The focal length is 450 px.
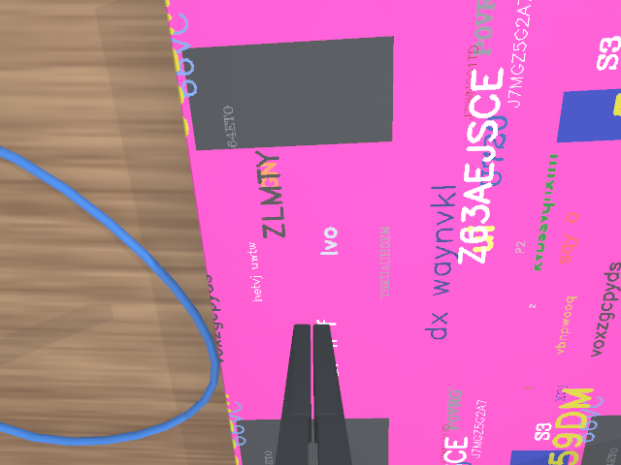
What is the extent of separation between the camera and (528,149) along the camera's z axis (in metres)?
0.167

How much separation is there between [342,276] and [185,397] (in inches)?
5.13

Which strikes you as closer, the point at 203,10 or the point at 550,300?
the point at 203,10

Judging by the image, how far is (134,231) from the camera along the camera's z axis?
0.218m

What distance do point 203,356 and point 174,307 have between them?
32mm

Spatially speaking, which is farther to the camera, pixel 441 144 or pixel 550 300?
pixel 550 300

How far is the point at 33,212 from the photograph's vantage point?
21.6 cm

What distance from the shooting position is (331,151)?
0.557 feet

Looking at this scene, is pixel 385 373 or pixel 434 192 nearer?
pixel 434 192

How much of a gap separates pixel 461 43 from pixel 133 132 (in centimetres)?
14.0

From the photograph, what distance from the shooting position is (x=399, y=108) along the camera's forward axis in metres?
0.163

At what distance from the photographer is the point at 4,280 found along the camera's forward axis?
0.231m

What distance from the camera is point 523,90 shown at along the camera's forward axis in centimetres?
15.9

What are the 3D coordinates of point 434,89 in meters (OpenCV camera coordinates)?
(0.044, -0.051, 0.160)

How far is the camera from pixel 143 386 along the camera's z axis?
0.828 feet

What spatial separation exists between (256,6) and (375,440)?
19.9cm

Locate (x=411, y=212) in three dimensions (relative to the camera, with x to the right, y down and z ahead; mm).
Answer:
(40, -8, 177)
